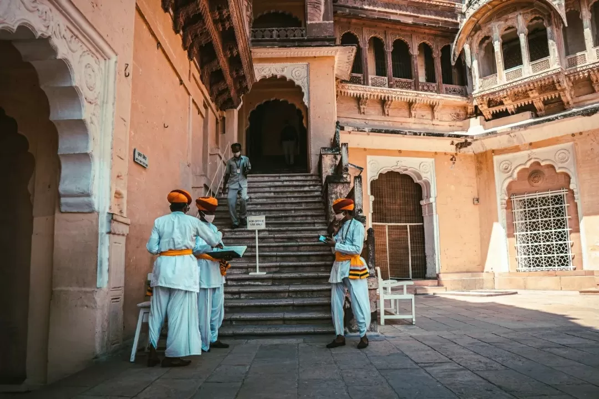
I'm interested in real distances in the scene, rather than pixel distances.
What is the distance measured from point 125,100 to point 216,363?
3271 millimetres

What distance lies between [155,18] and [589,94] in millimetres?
13251

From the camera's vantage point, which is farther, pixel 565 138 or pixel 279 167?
pixel 279 167

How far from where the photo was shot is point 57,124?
4.62 meters

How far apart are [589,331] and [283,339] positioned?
4147mm

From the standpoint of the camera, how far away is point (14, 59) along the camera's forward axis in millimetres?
4906

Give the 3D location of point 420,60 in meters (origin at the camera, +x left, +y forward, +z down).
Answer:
(-4.46, 16.48, -5.16)

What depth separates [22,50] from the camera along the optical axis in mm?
4125

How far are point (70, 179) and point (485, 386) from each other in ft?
14.3

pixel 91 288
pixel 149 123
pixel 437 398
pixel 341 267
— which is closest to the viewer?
pixel 437 398

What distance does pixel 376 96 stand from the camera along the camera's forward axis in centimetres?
1535

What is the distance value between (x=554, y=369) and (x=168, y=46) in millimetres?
7132

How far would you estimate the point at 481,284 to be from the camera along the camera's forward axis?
15172 millimetres

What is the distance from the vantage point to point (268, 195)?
11070mm

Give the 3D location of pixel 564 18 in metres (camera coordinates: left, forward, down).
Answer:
(-8.04, 13.54, -5.51)

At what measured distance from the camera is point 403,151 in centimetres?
1573

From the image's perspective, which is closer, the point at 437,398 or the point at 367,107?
the point at 437,398

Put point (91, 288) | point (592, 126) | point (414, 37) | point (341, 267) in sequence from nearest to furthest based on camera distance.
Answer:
point (91, 288) < point (341, 267) < point (592, 126) < point (414, 37)

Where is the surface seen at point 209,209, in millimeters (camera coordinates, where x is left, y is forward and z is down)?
(1096, 5457, 119)

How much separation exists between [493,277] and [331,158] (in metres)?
7.80

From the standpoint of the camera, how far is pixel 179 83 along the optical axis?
8.46 meters

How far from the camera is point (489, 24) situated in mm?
15312

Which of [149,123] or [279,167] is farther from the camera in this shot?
[279,167]
